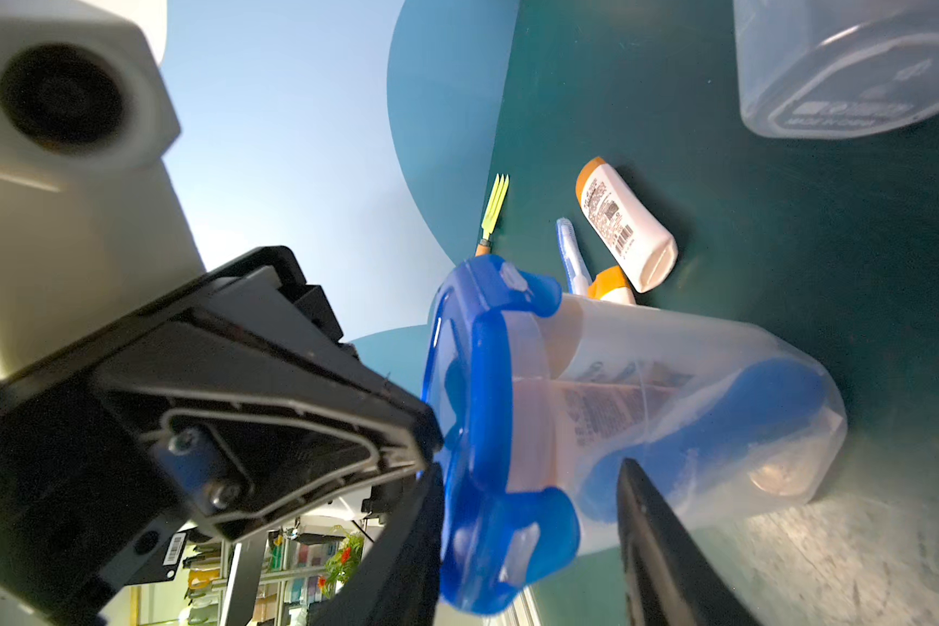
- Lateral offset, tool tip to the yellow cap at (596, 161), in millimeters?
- To line the gripper up with the yellow cap at (596, 161), it needs to move 56 millimeters right.
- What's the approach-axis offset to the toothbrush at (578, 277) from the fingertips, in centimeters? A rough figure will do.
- The fingertips would draw level with the toothbrush at (578, 277) after a forward move of 21 centimeters.
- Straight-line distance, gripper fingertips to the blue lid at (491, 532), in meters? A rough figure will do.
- The gap between the jaw tips and the blue lid at (491, 532) is about 0.02 meters.
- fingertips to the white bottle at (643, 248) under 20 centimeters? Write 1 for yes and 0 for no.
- 1
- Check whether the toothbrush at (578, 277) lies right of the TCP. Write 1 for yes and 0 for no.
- 1
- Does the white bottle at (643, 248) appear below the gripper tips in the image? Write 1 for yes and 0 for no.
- 0.
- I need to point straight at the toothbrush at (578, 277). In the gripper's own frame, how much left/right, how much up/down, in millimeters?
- In the end effector's frame, pointing the fingers straight at the toothbrush at (578, 277) calls for a shift of 44 millimeters right and 49 millimeters down.
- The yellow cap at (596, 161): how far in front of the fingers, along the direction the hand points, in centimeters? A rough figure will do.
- For the fingertips to be even with the yellow cap at (596, 161), the arm must advance 24 centimeters.
